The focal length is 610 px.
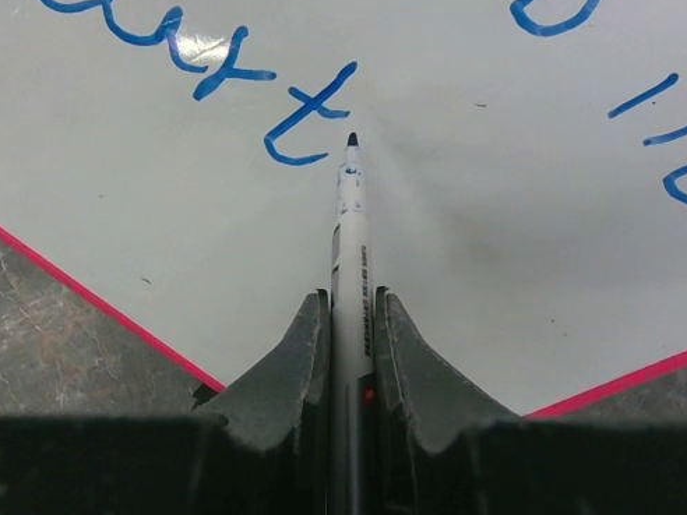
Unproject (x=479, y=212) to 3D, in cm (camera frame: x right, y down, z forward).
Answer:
(4.6, -1.5, 20.3)

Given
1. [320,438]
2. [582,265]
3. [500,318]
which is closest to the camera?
[320,438]

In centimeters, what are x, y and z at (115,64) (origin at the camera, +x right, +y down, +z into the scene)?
(-7.5, -6.3, 19.8)

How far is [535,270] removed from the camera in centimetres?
21.2

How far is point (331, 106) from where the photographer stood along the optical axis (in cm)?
19.0

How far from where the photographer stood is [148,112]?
0.680 ft

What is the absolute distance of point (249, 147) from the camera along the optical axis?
0.207m

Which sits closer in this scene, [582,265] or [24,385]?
[582,265]

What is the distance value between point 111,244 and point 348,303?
15.4cm

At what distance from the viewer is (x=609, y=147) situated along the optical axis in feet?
0.583

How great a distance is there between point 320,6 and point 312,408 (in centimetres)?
12.8

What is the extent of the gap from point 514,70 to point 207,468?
0.158 meters

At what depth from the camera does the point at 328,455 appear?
0.100 metres

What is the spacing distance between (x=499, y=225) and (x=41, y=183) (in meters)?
0.177

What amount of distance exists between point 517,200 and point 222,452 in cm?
17.2

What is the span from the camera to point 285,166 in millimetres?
208

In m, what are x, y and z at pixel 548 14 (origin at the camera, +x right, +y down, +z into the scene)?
(0.055, -0.066, 0.159)

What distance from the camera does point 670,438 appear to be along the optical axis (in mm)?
33

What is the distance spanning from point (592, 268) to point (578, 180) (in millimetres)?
36

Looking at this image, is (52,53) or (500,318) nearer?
(52,53)

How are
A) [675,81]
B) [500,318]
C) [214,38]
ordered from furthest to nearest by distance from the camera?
1. [500,318]
2. [214,38]
3. [675,81]

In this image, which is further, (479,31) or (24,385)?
(24,385)

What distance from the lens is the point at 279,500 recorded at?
5.3 cm
